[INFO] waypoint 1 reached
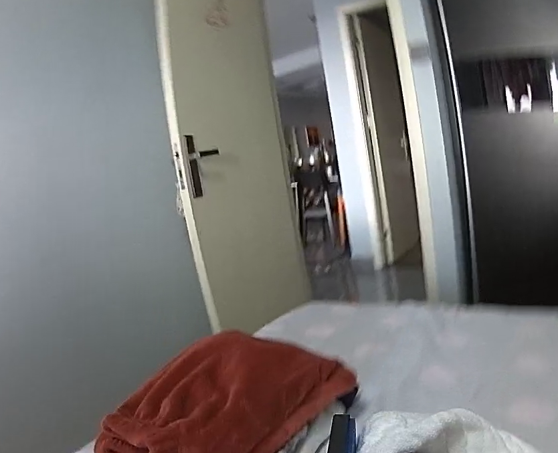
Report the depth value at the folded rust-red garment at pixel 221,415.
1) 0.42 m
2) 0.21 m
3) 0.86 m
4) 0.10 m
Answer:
1) 0.42 m
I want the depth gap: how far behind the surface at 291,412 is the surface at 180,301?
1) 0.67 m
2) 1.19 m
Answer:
2) 1.19 m
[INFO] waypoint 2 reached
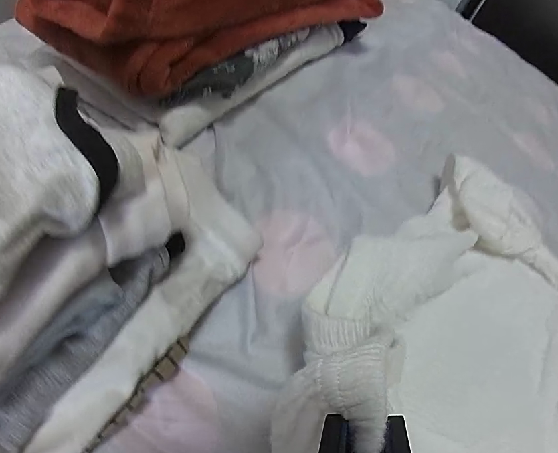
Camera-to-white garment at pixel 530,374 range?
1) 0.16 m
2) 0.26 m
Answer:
2) 0.26 m
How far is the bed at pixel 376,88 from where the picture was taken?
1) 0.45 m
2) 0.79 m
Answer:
1) 0.45 m
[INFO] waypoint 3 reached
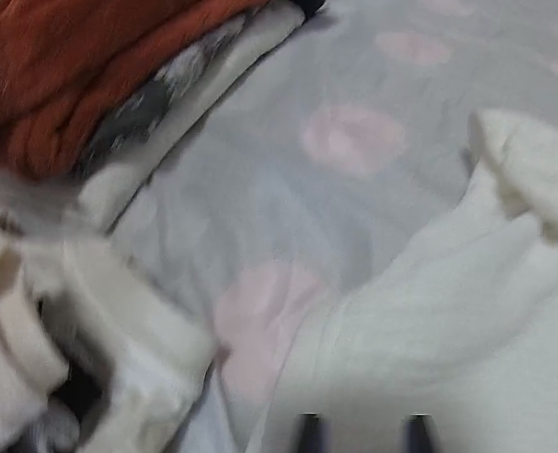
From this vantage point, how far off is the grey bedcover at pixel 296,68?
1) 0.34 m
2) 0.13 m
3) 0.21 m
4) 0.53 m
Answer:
1) 0.34 m
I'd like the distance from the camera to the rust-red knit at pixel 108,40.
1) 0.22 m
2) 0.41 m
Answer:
1) 0.22 m
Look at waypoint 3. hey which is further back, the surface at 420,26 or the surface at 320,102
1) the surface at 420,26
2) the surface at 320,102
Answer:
1) the surface at 420,26
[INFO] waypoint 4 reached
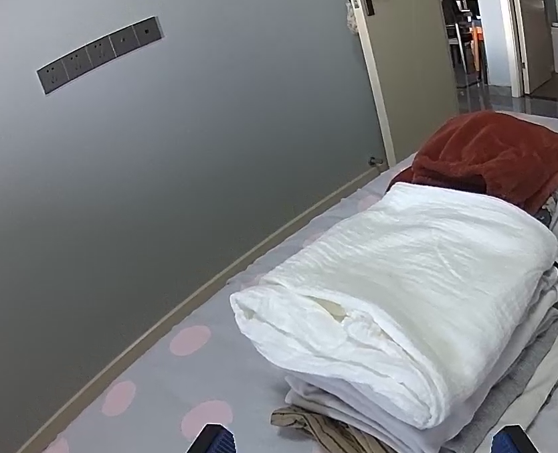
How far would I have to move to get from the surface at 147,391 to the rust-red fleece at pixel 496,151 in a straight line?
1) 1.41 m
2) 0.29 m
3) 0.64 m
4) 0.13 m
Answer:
3) 0.64 m
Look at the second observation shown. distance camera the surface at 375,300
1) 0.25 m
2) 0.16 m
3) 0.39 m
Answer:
1) 0.25 m
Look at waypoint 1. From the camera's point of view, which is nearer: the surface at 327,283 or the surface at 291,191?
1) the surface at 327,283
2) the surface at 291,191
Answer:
2) the surface at 291,191
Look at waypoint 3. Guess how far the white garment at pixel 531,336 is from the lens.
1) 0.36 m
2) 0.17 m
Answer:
2) 0.17 m
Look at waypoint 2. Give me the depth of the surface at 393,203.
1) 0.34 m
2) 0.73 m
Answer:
1) 0.34 m
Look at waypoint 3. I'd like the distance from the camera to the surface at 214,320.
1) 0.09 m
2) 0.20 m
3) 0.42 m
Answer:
2) 0.20 m
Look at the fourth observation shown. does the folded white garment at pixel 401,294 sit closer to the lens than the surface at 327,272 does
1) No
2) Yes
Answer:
2) Yes
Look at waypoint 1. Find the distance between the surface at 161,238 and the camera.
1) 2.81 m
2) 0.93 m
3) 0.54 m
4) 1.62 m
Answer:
4) 1.62 m
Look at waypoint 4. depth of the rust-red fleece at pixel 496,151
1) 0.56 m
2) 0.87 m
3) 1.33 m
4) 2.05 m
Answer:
1) 0.56 m
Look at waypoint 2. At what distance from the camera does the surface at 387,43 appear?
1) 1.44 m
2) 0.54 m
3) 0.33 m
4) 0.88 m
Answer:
2) 0.54 m
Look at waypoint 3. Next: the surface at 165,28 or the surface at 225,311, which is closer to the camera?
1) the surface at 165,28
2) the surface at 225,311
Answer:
2) the surface at 225,311
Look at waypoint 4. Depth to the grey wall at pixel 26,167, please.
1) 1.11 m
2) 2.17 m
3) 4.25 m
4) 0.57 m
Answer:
1) 1.11 m
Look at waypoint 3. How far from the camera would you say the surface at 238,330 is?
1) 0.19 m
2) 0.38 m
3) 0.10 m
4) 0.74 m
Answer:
1) 0.19 m
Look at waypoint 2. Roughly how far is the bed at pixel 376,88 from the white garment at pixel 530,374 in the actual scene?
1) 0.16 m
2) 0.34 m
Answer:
2) 0.34 m
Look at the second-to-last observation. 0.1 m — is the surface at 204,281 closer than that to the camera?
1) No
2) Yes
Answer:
1) No
